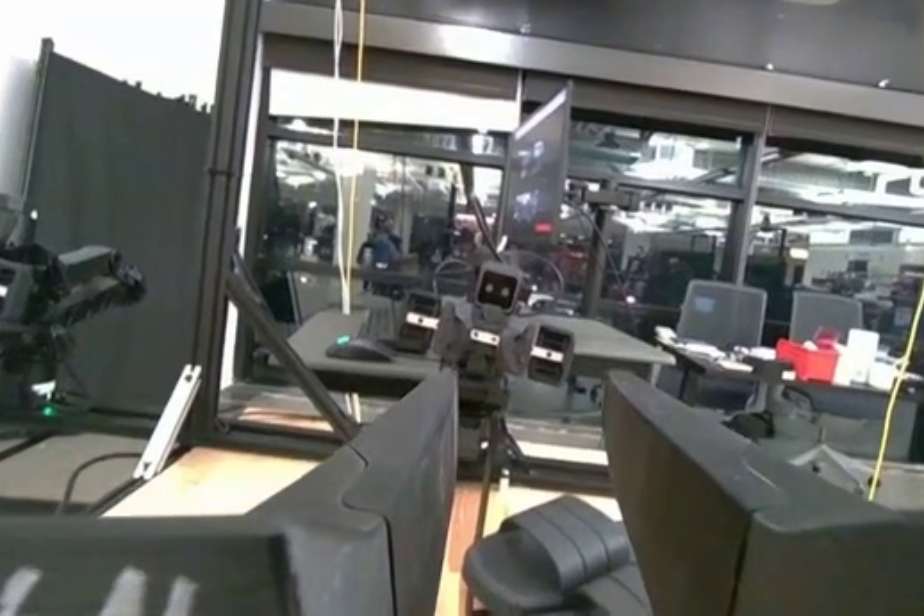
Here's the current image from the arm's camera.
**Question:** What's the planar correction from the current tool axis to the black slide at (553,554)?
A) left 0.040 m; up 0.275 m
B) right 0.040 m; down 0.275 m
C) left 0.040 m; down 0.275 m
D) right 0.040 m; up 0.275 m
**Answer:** B)

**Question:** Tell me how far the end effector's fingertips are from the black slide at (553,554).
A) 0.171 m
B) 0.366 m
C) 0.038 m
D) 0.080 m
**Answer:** B)

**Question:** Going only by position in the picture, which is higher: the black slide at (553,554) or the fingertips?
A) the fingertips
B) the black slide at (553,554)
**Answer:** A)

